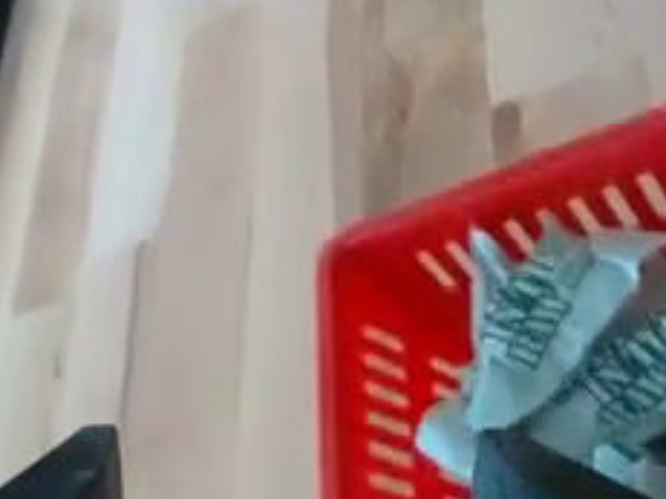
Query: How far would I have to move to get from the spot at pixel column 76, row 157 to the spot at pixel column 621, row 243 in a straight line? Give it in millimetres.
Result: About 276mm
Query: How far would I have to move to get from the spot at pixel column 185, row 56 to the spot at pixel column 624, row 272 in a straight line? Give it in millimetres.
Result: About 253mm
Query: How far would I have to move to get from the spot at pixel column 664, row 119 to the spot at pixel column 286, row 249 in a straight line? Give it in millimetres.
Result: About 144mm
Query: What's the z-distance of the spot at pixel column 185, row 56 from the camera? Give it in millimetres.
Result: About 386mm
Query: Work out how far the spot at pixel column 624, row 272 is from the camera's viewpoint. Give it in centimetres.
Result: About 17.7cm
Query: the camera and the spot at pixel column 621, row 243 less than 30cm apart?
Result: Yes
